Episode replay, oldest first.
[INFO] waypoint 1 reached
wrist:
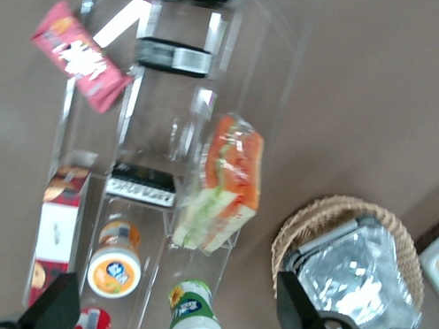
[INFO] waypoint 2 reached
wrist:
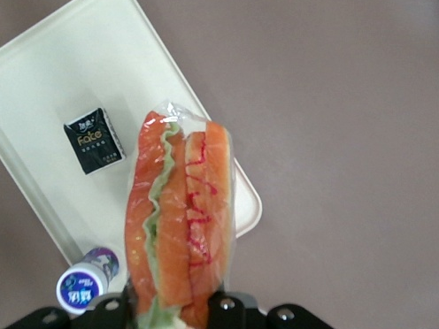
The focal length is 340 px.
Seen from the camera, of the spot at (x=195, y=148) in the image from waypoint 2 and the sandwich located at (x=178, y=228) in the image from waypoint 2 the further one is the spot at (x=195, y=148) in the image from waypoint 2.
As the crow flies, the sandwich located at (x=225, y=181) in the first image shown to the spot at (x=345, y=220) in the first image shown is 32.4cm.
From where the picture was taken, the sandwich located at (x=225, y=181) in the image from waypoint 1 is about 26.5cm away.
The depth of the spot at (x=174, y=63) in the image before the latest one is 33.2cm.
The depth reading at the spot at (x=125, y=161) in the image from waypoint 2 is 45.7cm.
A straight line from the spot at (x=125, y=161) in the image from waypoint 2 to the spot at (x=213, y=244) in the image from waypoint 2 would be 33.6cm long.
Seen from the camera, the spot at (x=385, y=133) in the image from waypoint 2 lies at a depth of 47.2cm.
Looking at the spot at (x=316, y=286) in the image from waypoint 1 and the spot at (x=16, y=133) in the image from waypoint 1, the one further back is the spot at (x=316, y=286) in the image from waypoint 1.
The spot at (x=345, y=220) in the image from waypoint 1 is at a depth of 52.3cm.
